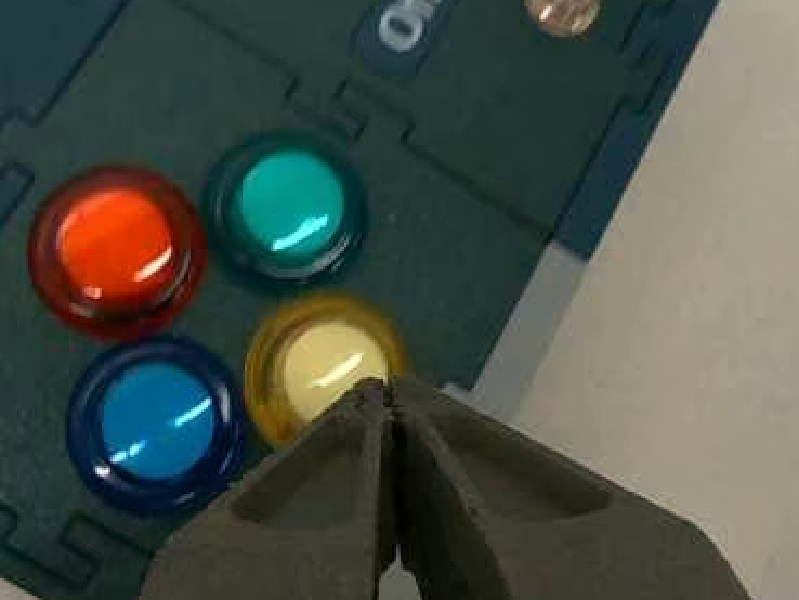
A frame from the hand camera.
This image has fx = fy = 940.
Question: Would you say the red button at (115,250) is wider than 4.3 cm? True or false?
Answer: False.

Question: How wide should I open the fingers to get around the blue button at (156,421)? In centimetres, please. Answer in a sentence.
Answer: The real width of the blue button at (156,421) is roughly 3.1 cm.

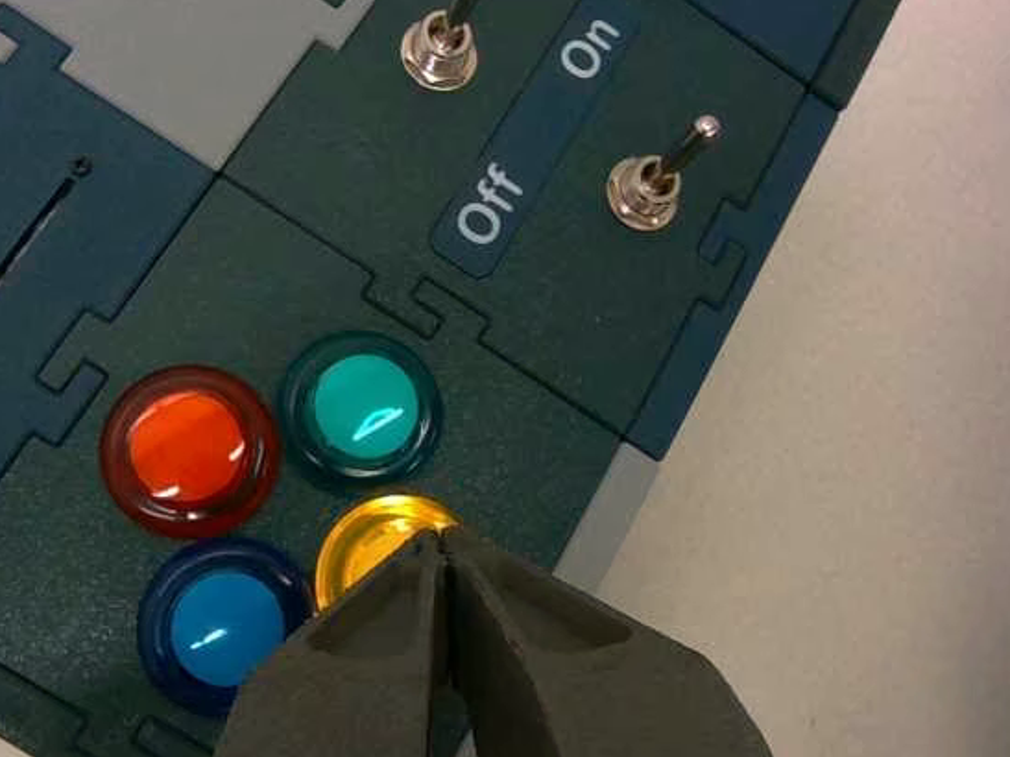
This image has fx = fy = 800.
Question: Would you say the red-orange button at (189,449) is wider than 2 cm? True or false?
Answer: True.

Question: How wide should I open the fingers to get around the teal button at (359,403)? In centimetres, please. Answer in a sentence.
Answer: The real width of the teal button at (359,403) is roughly 3.1 cm.

